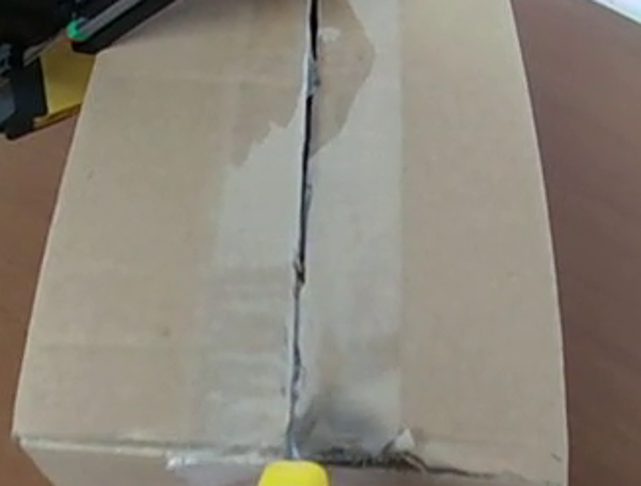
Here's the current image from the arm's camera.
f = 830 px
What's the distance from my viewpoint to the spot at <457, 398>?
17.9 cm
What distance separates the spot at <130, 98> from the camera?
22.6 cm
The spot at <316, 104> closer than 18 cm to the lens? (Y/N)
N
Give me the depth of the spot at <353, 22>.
24.7 cm
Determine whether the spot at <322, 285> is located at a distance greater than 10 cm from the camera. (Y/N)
Y
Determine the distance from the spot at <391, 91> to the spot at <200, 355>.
9.6 cm
